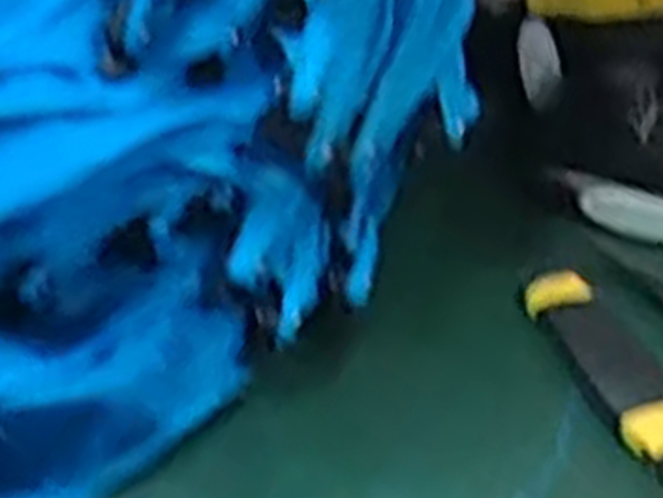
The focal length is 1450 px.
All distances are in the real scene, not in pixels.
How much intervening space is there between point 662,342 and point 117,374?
248 millimetres

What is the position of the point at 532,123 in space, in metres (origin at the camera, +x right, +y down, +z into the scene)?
(0.108, -0.068, 0.773)

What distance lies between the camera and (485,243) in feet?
2.409

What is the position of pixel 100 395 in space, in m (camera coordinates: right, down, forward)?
(-0.097, 0.061, 0.623)

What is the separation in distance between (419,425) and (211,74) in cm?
18.1

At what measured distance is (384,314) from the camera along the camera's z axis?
0.704 metres

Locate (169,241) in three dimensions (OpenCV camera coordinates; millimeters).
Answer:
(-74, -4, 673)

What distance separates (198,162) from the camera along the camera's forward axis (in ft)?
2.047

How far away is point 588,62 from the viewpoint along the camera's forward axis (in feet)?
2.479

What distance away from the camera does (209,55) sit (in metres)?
0.621

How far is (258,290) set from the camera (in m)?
0.648

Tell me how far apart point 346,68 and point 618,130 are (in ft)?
0.548

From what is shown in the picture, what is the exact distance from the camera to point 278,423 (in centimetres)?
65.6

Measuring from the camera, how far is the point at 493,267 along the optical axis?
721mm

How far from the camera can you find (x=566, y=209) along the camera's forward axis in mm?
741

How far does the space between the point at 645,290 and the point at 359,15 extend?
19.7cm
